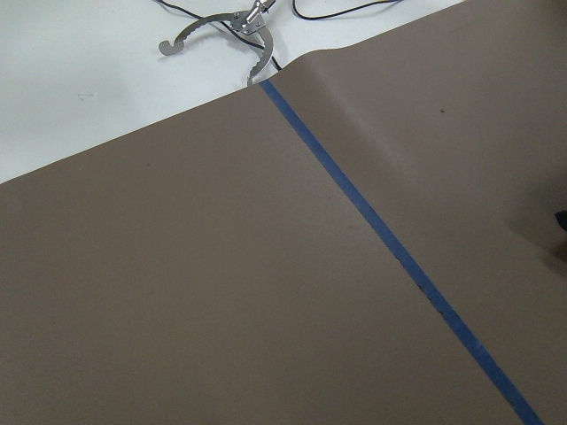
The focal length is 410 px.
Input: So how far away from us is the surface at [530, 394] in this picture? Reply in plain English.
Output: The estimated depth of the surface at [530, 394] from the camera is 25.1 centimetres.
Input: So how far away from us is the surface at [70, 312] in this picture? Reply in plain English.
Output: The estimated depth of the surface at [70, 312] from the camera is 28.4 centimetres.
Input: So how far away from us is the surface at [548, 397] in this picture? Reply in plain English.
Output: The estimated depth of the surface at [548, 397] from the camera is 25.0 centimetres.
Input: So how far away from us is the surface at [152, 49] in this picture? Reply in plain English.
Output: The estimated depth of the surface at [152, 49] from the camera is 58.3 centimetres.
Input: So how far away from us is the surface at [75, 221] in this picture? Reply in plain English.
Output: The estimated depth of the surface at [75, 221] from the camera is 32.0 centimetres.
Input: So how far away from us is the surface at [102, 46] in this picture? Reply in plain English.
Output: The estimated depth of the surface at [102, 46] from the camera is 58.7 centimetres.
